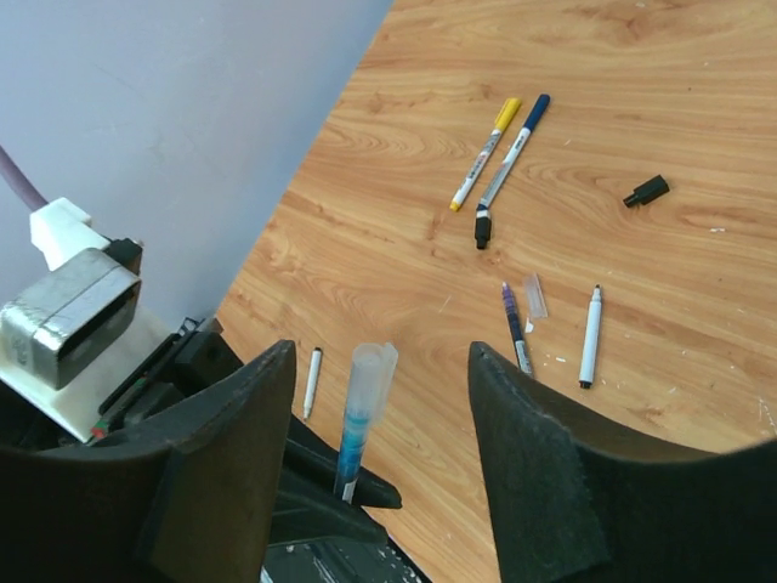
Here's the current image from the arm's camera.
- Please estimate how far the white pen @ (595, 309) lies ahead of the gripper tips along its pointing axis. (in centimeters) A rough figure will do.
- 15cm.
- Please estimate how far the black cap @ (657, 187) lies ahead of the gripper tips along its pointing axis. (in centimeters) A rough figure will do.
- 23cm.
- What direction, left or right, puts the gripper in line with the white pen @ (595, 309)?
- Right.
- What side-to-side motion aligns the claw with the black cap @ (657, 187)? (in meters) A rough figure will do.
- Right by 0.23m.
